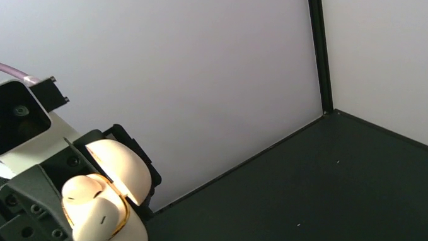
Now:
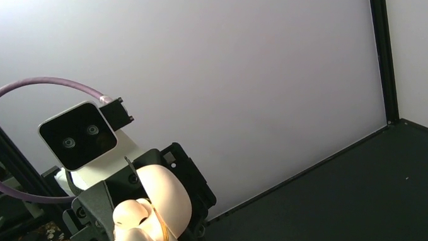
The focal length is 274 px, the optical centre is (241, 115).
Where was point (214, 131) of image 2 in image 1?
[157, 121]
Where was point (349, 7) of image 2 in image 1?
[289, 3]
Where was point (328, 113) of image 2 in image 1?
[270, 104]
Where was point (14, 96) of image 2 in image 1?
out of view
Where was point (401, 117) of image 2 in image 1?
[334, 107]
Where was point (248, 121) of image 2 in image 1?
[192, 111]
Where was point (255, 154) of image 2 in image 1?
[200, 144]
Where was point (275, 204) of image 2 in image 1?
[220, 192]
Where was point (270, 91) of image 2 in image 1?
[214, 82]
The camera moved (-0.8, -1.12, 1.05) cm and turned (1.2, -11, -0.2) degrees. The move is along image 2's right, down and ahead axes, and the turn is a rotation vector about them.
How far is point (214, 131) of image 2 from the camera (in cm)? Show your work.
Same point in image 1: (157, 121)
Lens distortion: small
Without the rotation = (157, 121) rotated by (-1.2, 11, 0.2) degrees = (212, 126)
Disparity in y = 126 − 131 = -5 px, too small to triangulate
Estimated depth ≈ 74.6 cm
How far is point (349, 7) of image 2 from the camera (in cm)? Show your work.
Same point in image 1: (289, 3)
Lens distortion: small
Without the rotation = (289, 3) rotated by (-1.2, 11, 0.2) degrees = (346, 4)
Disparity in x = 346 − 349 = -3 px, too small to triangulate
Estimated depth ≈ 76.7 cm
